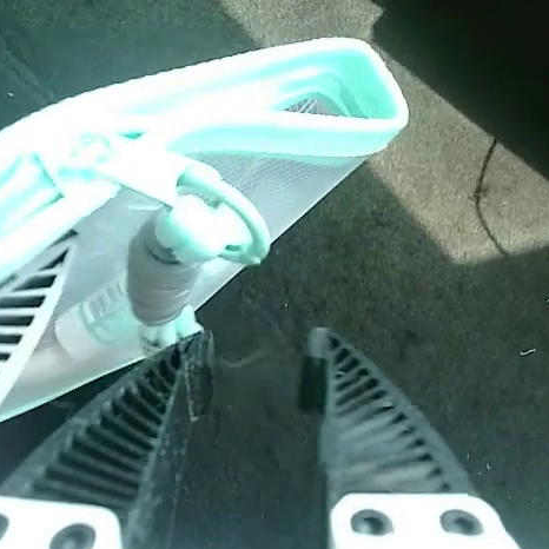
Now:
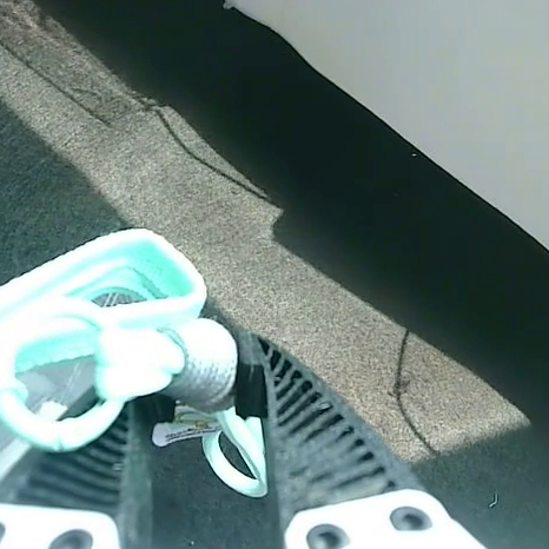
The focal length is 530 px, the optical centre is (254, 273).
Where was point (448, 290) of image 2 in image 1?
[537, 113]
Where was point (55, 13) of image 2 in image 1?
out of view
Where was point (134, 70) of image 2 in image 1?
out of view
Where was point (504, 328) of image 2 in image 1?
out of view
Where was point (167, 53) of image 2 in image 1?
out of view
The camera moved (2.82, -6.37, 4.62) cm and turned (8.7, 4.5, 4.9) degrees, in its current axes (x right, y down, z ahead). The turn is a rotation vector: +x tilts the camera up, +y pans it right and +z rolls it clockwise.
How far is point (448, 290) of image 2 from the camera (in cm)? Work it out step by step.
Same point in image 1: (537, 113)
Lens distortion: small
With the camera's turn undone = (537, 113) rotated by (-8.7, -4.5, -4.9) degrees = (467, 182)
Parallax in y = 182 - 290 = -108 px
Pixels from centre = 182 - 273 = -91 px
Depth = (focal length * move down - pixels from centre * move ahead) / parallax = (530 * (-6.37) - (-91) * 4.62) / (-108) = (-3376.1 - (-420.42)) / (-108) = -2955.68 / (-108) = 27.4 cm
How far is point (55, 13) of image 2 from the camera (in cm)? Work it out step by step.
Same point in image 1: out of view, so can't triangulate
Depth by eye ~ 28.3 cm
